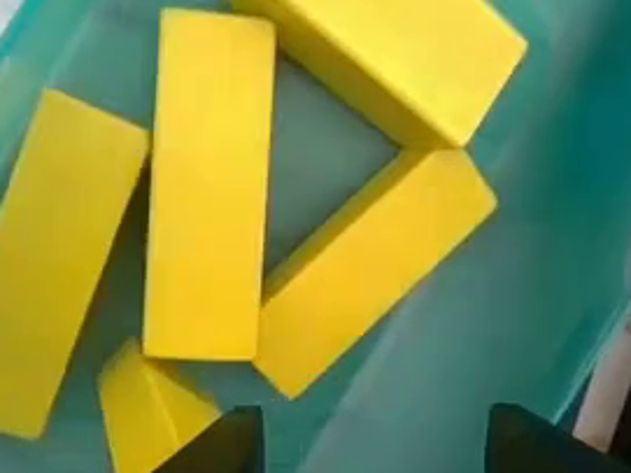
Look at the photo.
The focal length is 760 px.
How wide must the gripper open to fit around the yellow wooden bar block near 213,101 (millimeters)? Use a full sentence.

A gripper closing on the yellow wooden bar block near 213,101 needs an opening of about 24 mm.

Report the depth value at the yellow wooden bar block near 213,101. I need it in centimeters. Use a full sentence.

The estimated depth of the yellow wooden bar block near 213,101 from the camera is 15.9 cm.

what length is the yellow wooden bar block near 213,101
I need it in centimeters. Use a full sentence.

The real-world length of the yellow wooden bar block near 213,101 comes to approximately 7.2 cm.

